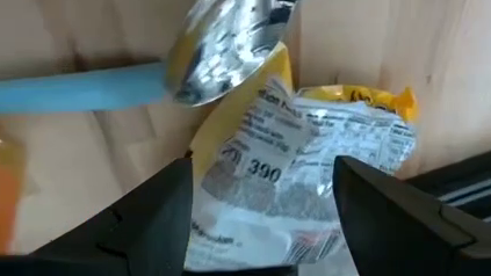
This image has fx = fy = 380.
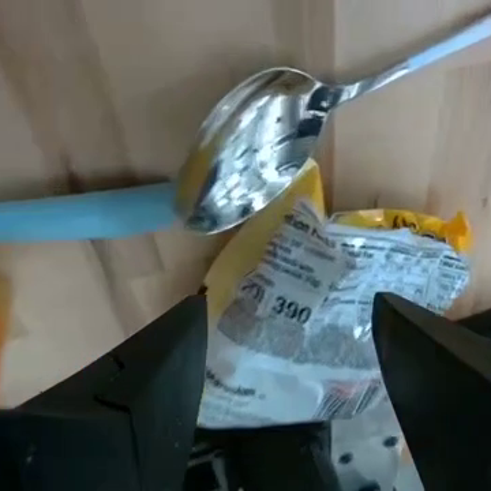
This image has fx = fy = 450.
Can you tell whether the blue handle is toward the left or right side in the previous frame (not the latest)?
left
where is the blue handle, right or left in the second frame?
left
